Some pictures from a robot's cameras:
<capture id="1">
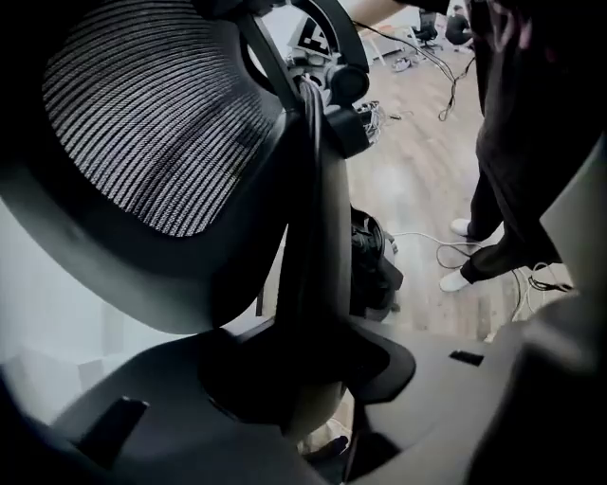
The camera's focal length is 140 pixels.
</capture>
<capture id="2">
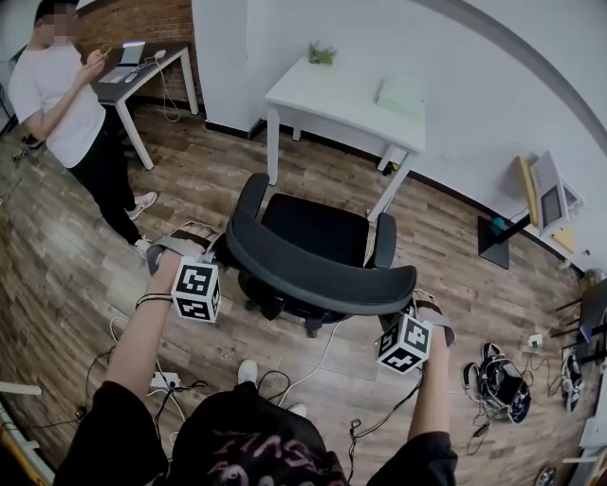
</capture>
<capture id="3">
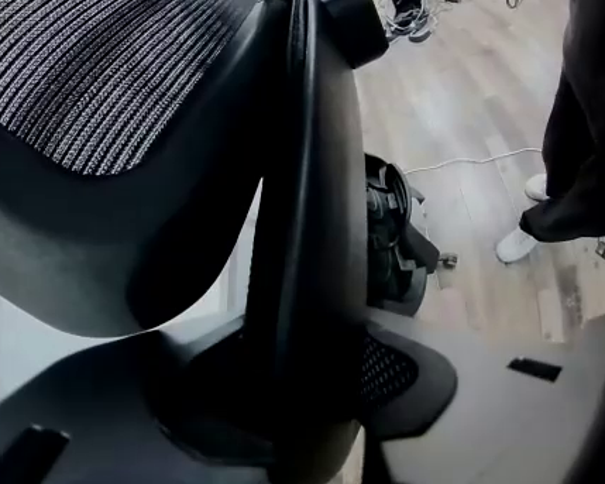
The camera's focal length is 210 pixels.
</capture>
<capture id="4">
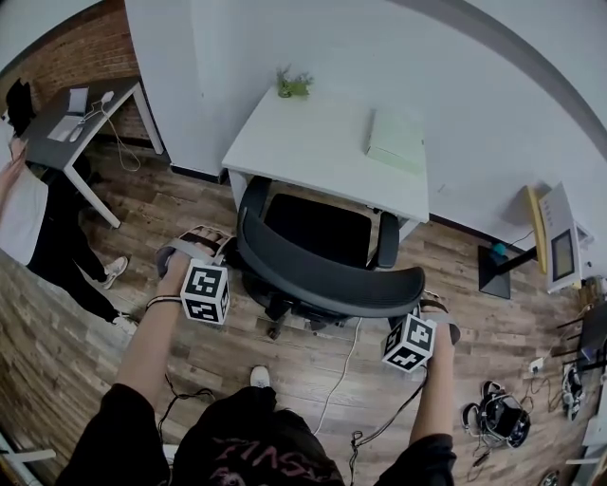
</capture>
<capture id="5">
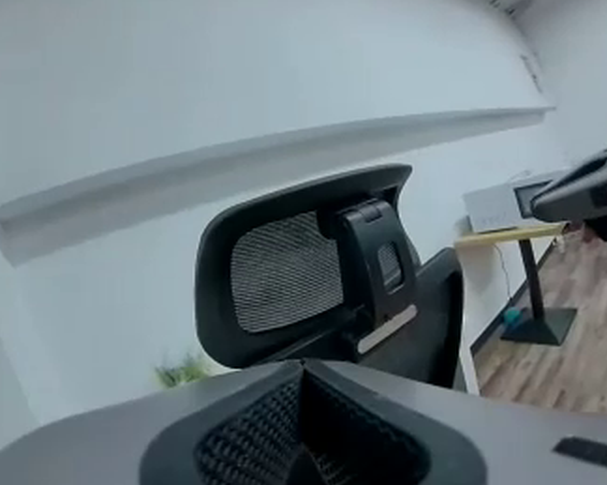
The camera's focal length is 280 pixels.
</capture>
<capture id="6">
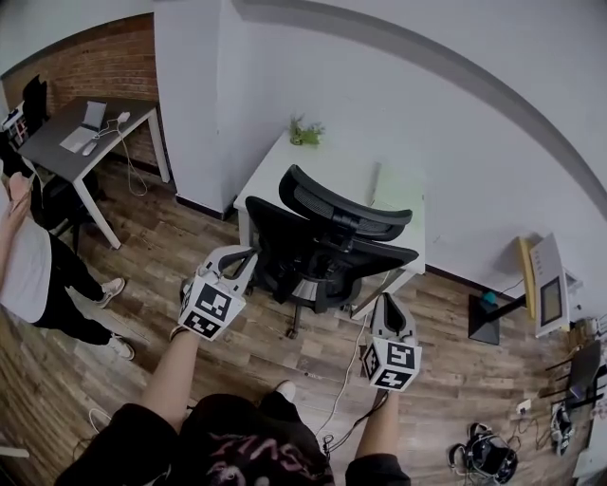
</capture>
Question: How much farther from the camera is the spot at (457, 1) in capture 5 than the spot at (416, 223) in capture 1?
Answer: 1.271 m

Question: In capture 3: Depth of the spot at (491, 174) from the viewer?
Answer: 0.757 m

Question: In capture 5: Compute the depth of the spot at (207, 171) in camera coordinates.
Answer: 1.038 m

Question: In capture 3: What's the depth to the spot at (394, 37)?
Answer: 1.069 m

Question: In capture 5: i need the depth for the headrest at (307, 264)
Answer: 0.303 m

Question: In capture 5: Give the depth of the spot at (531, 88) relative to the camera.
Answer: 2.629 m

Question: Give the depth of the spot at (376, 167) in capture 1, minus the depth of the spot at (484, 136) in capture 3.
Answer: 0.411 m

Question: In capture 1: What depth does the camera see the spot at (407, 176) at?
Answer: 0.967 m

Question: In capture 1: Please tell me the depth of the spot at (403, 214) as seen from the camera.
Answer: 0.929 m

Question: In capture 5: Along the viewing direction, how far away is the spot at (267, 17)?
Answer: 1.070 m

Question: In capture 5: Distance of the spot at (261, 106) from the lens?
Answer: 1.012 m

